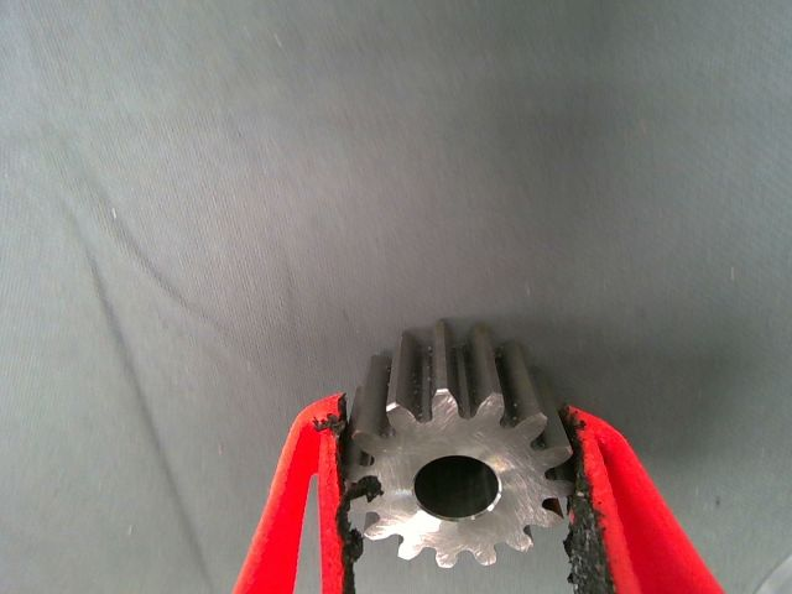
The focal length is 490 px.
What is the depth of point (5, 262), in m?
0.111
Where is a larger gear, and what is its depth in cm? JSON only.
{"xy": [460, 438], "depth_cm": 8.0}
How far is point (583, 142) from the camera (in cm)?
9.0
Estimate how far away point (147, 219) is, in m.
0.103
